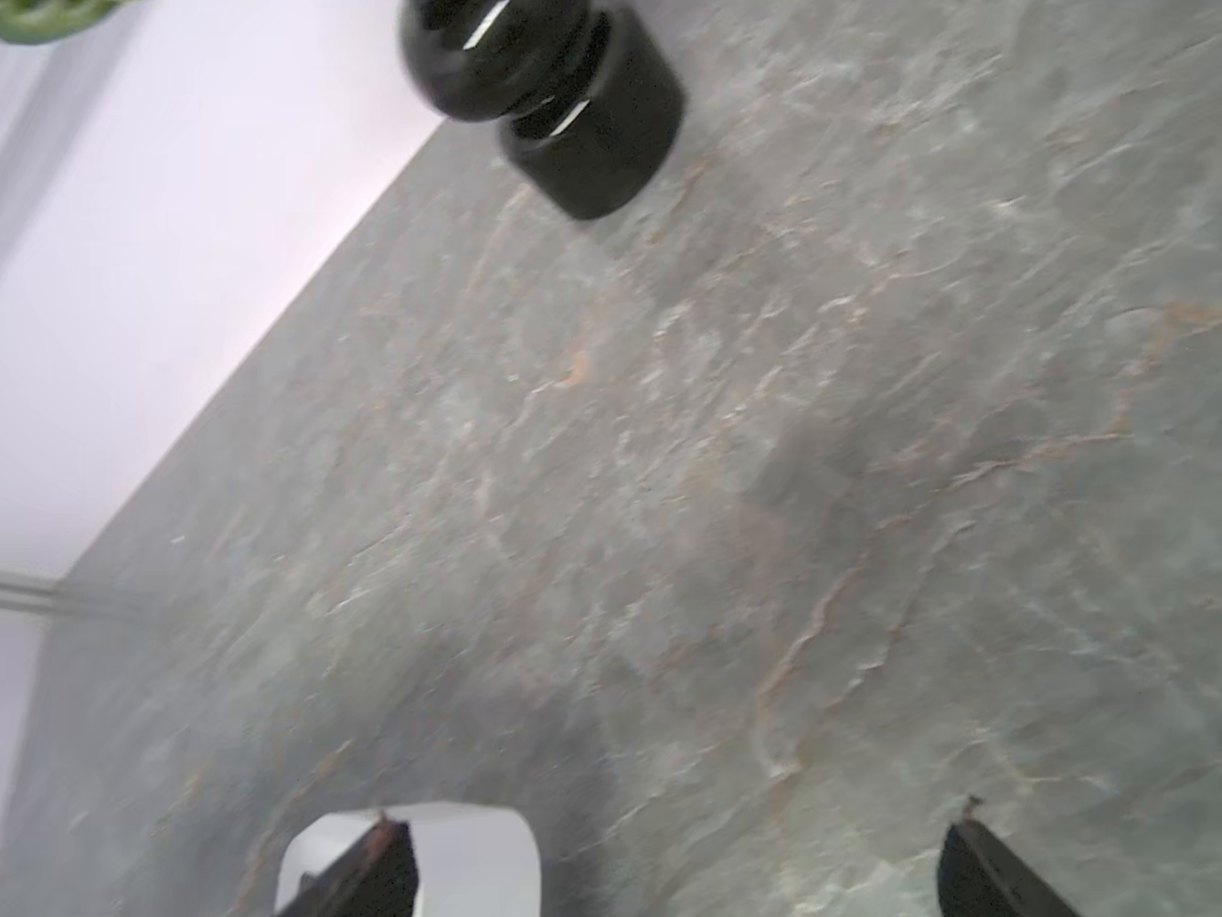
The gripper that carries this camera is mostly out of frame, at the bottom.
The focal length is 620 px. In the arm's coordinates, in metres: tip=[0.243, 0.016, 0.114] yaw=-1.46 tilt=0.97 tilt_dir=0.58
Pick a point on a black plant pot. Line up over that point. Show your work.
Black plant pot: pixel (541, 56)
Where the gripper would land: (877, 819)
Gap right in the picture ≈ -0.082 m
Gap up in the picture ≈ 0.263 m
Picture right, in the arm's axes = (cos(yaw), sin(yaw)) = (cos(-1.46), sin(-1.46)) = (0.111, -0.994)
Picture up, in the arm's axes = (-sin(yaw), cos(yaw)) = (0.994, 0.111)
Move = gap right × picture right + gap up × picture up = -0.082 × (0.111, -0.994) + 0.263 × (0.994, 0.111) = (0.252, 0.111) m
Goal = tip + move = (0.243, 0.016) + (0.252, 0.111) = (0.495, 0.127) m
Length of the move = √(0.252² + 0.111²) = 0.275 m
Lined up to begin with (within 0.02 m)? 0.275 ≥ 0.02, so no
